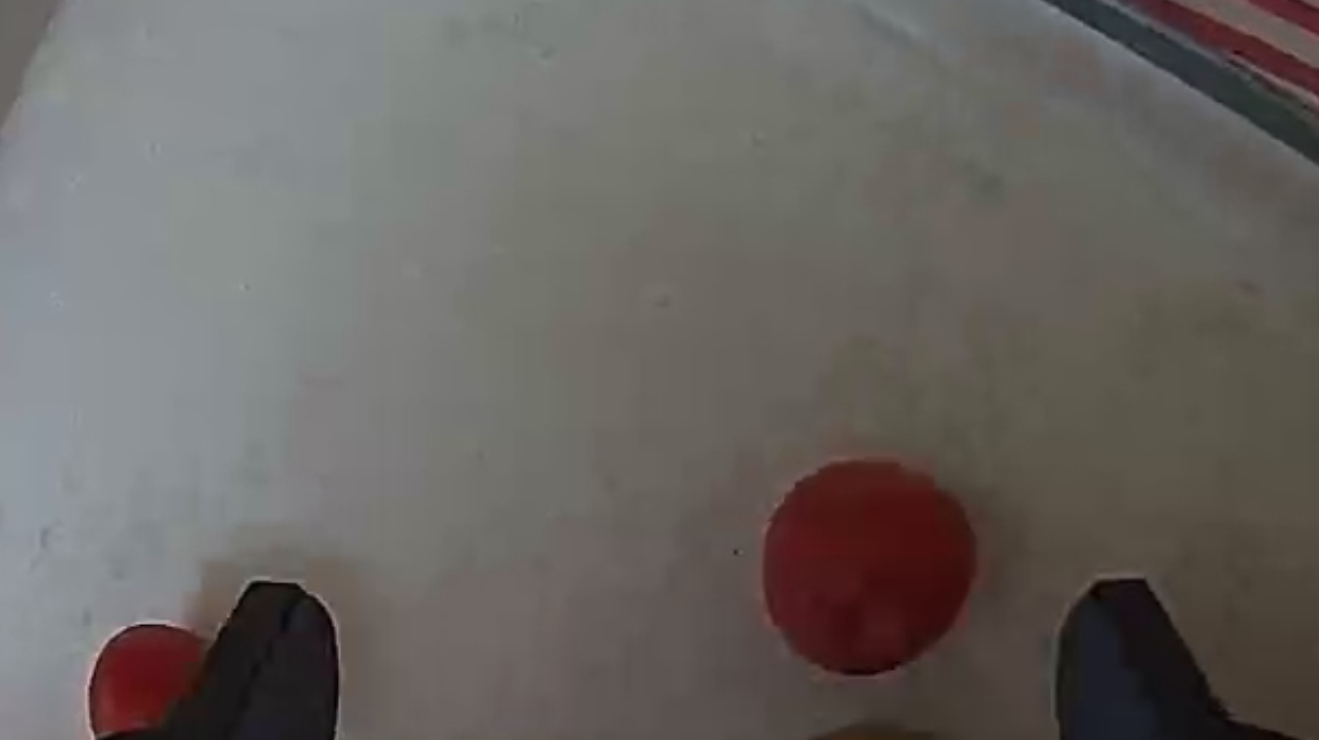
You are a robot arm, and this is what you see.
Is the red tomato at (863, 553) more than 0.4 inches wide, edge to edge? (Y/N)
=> Y
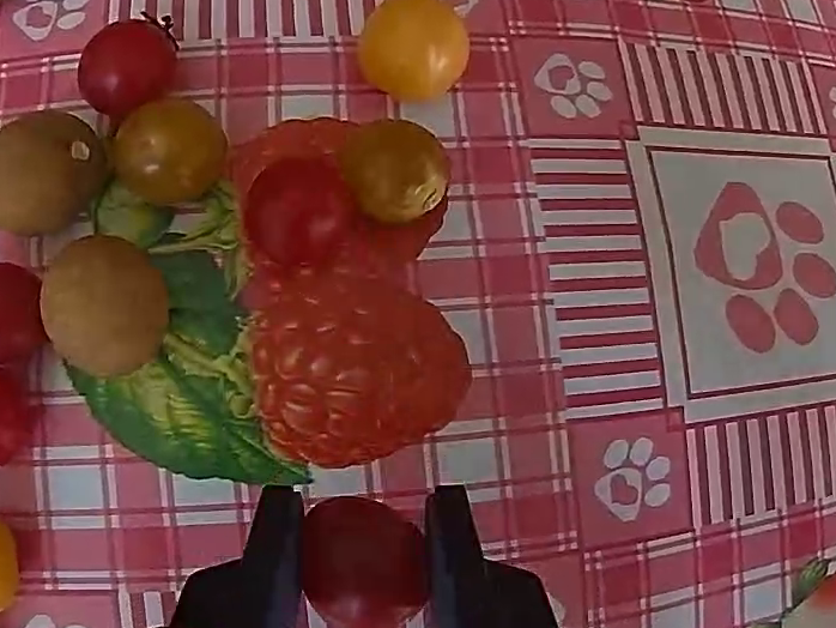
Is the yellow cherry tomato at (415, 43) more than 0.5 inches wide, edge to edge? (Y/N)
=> Y
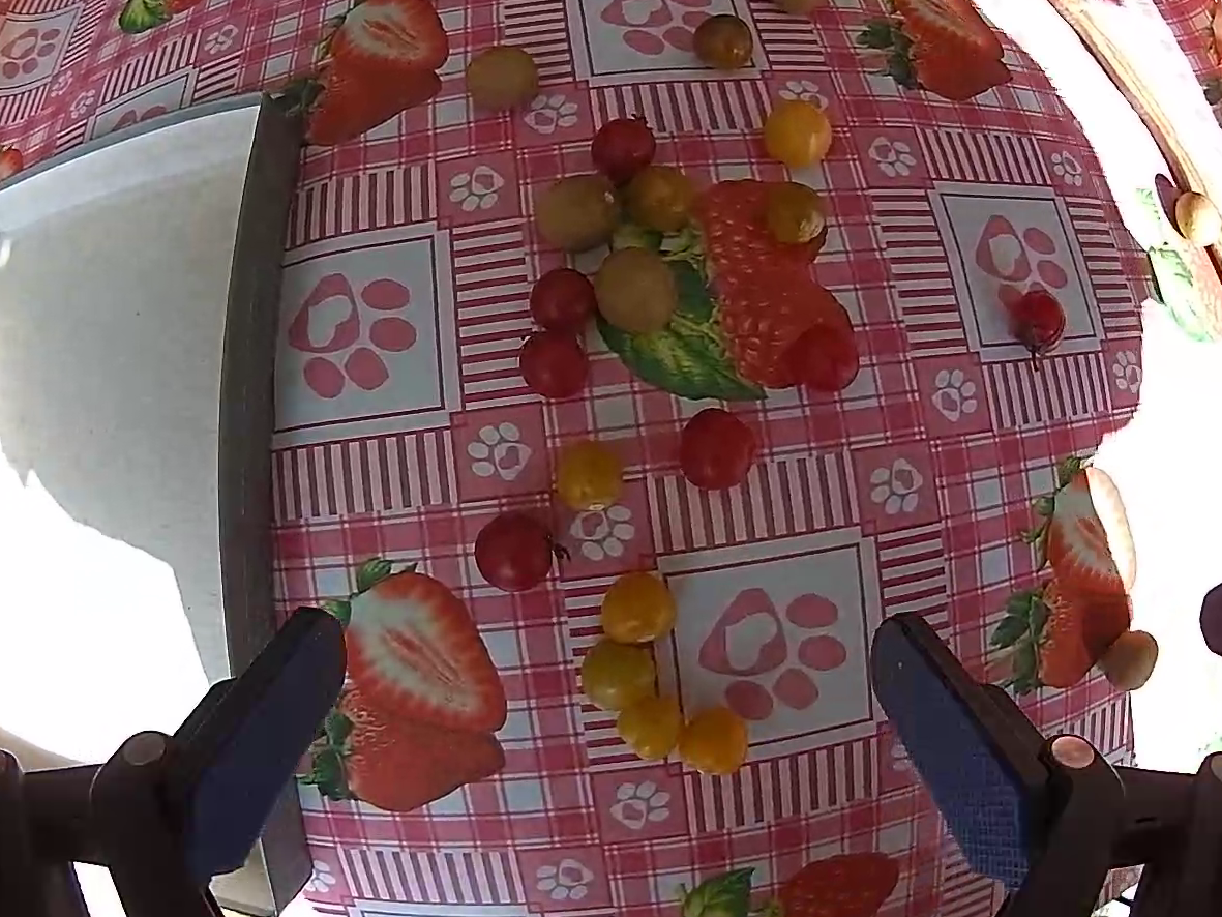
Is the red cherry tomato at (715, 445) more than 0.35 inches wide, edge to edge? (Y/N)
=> Y
